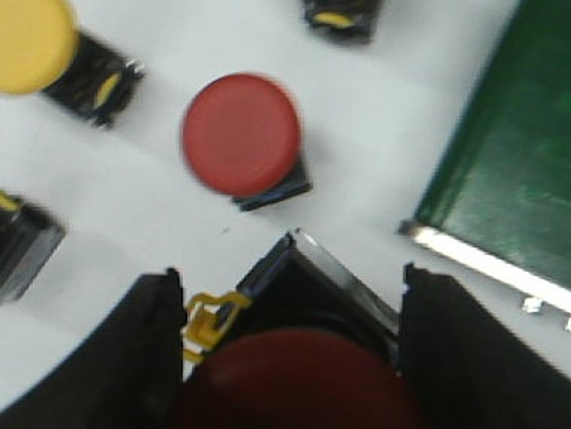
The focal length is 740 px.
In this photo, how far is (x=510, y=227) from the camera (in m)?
0.22

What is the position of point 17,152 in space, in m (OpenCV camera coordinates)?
(-0.114, -0.027, 0.315)

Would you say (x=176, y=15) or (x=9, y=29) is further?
(x=176, y=15)

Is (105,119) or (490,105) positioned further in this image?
(105,119)

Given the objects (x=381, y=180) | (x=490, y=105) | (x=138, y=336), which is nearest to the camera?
(x=138, y=336)

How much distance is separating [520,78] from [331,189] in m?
0.10

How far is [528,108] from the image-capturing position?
0.730 feet

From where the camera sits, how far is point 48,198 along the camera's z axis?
0.31 meters

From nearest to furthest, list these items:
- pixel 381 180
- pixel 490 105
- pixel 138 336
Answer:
pixel 138 336 → pixel 490 105 → pixel 381 180

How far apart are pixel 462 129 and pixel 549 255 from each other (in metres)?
0.04

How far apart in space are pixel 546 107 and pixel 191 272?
0.503ft

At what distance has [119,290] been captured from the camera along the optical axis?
307mm

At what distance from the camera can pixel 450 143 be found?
23.1 cm

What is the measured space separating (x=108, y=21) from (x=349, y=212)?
0.13 metres

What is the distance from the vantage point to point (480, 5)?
29.3 cm

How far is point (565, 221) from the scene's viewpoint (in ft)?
0.72

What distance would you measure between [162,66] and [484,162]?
0.15 meters

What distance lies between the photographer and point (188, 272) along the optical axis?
0.30 meters

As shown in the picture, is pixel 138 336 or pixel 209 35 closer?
pixel 138 336

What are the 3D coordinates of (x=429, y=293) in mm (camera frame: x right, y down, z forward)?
(20, 11, 105)

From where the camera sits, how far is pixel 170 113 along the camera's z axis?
1.008 ft

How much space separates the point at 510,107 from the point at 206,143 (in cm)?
9.4

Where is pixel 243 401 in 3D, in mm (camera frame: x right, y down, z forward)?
(-5, 24, 98)
